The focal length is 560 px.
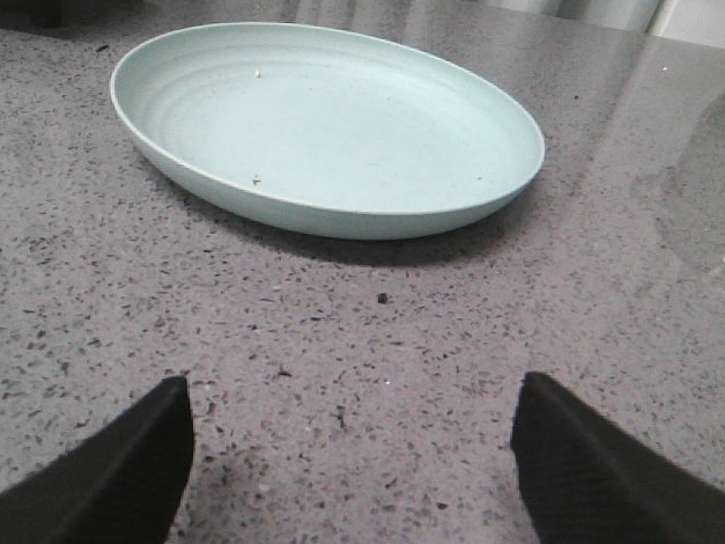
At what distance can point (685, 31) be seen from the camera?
0.626 m

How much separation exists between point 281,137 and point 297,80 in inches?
2.84

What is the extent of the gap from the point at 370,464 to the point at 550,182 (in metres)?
0.205

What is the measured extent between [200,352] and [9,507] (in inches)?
4.02

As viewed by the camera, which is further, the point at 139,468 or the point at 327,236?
the point at 327,236

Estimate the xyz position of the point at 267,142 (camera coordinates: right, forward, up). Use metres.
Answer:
(-0.046, 0.275, 0.063)

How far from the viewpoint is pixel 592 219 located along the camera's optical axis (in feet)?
0.914

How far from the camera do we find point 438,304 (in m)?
0.208

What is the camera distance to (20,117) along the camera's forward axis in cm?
26.1

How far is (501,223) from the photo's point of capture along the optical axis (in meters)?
0.261

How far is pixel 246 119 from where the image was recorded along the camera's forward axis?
289 mm

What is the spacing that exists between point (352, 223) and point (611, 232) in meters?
0.141

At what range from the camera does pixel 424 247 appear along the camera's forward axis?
0.236 metres

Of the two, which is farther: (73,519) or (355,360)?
(355,360)

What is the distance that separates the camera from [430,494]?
0.150 meters

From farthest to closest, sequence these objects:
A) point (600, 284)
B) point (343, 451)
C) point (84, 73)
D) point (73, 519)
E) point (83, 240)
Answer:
point (84, 73) > point (600, 284) > point (83, 240) > point (343, 451) > point (73, 519)

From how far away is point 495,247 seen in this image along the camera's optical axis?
0.245 m

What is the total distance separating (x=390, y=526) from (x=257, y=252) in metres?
0.111

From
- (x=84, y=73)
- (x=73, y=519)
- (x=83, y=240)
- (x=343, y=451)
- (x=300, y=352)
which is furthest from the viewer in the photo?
(x=84, y=73)

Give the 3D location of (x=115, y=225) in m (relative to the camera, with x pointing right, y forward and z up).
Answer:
(-0.092, 0.212, 0.017)

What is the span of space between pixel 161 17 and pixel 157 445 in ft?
1.263

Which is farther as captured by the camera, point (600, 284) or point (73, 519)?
point (600, 284)

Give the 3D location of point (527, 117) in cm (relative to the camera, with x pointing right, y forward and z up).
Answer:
(8.5, 29.0, 7.9)
